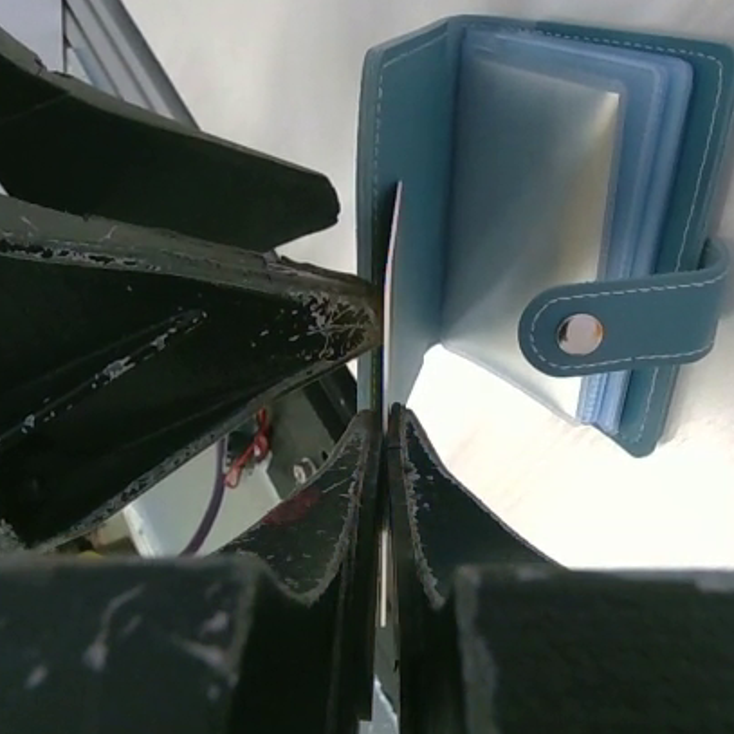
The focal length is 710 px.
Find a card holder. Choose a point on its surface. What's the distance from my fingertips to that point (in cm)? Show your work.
Where the fingertips would meet: at (387, 423), depth ≈ 14.9 cm
Card holder: at (644, 303), depth ≈ 15.1 cm
Ahead = object depth - fingertip depth = 15.1 - 14.9 = 0.2 cm
Right of the fingertips ≈ 5.5 cm
Down from the fingertips ≈ -2.5 cm
Straight-line distance = √(ahead² + right² + down²) = √(0.2² + 5.5² + (-2.5)²) = 6.0 cm
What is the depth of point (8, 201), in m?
0.12
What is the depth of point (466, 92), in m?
0.18
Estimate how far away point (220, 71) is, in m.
0.34
